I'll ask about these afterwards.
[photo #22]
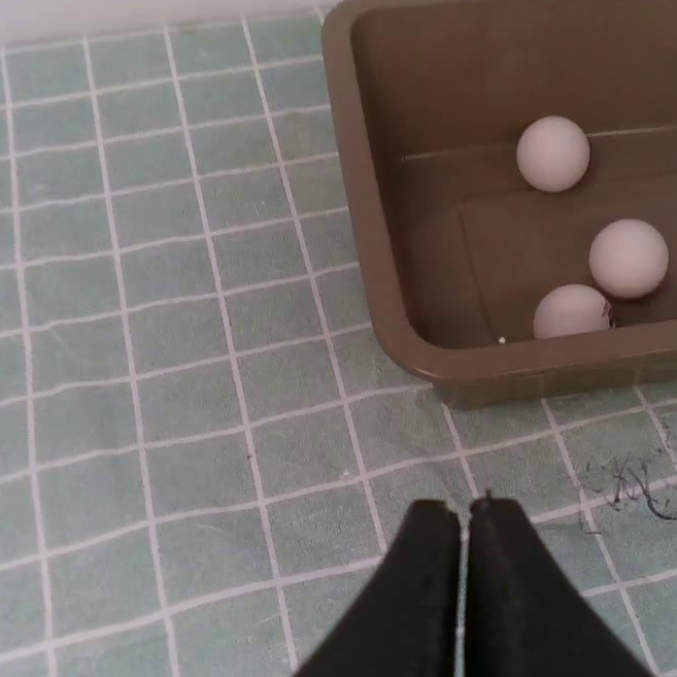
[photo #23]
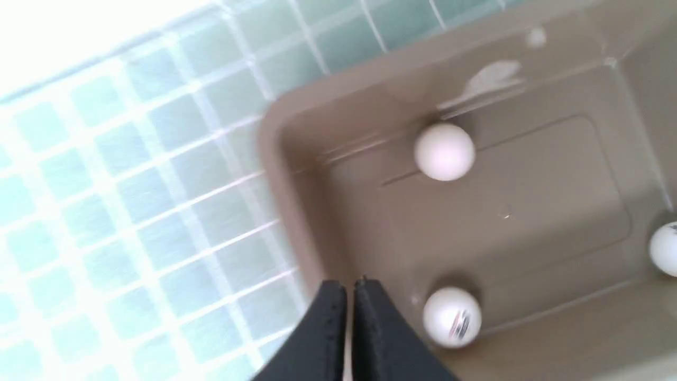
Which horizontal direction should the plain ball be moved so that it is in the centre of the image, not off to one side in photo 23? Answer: left
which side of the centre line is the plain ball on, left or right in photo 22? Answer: right
